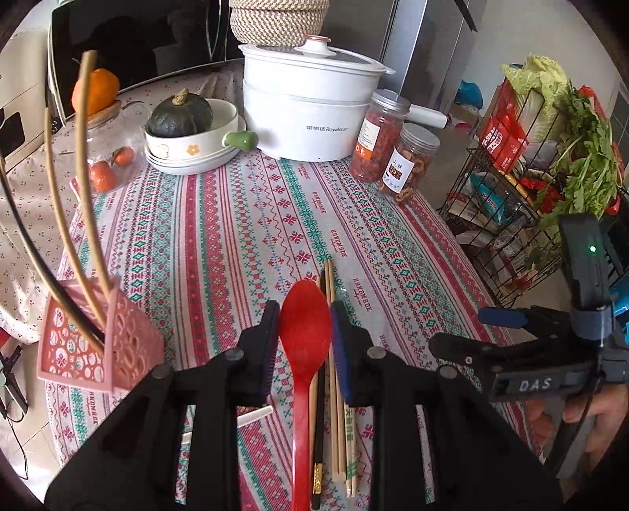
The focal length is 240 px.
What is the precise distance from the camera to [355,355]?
80mm

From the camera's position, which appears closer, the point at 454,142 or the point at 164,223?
the point at 164,223

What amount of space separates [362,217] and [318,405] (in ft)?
0.796

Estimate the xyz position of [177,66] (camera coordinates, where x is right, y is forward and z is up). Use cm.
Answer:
(-26.2, 34.4, 37.6)

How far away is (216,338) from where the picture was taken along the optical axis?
0.204 m

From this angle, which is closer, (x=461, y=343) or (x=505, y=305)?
(x=461, y=343)

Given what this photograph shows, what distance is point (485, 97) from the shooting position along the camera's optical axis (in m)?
1.521

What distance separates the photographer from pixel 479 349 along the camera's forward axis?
108 mm

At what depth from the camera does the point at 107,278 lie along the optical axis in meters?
0.109

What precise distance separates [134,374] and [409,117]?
555mm

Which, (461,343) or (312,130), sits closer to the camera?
(461,343)

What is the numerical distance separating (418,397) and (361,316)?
178 millimetres

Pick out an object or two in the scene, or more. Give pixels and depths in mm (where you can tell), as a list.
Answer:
- white pot (307, 110): 291 mm
- pink openwork utensil holder (98, 350)
- green squash (180, 116): 266 mm
- red plastic spoon (305, 354): 111 mm

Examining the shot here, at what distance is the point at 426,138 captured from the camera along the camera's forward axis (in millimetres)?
272

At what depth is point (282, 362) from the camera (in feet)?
0.654

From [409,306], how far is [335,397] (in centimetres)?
13.2

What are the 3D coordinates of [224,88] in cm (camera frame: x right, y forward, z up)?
(-20.1, 49.5, 40.4)

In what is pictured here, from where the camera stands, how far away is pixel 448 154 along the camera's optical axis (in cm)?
138.8
